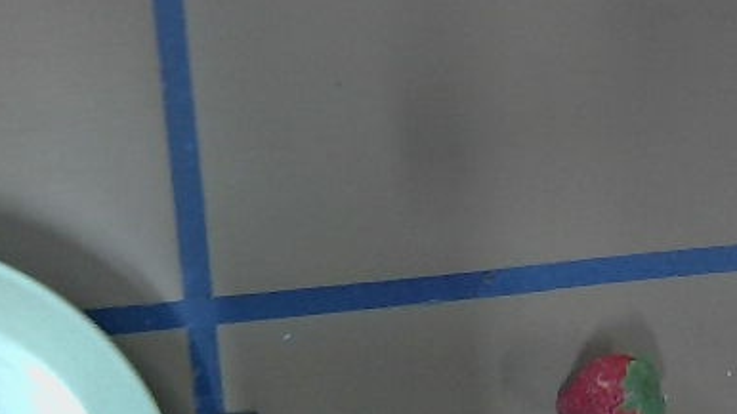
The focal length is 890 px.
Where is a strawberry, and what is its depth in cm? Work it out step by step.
Pixel: (611, 399)
Opposite edges: (558, 399), (663, 399)
Size in the image = 663 - 558 = 105 px
Real size ≈ 3.7 cm
Depth = focal length · real size / size in the image = 890 · 3.7 / 105 = 31.4 cm
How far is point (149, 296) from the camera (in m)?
0.304
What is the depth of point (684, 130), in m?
0.319
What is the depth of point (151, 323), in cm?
30.5
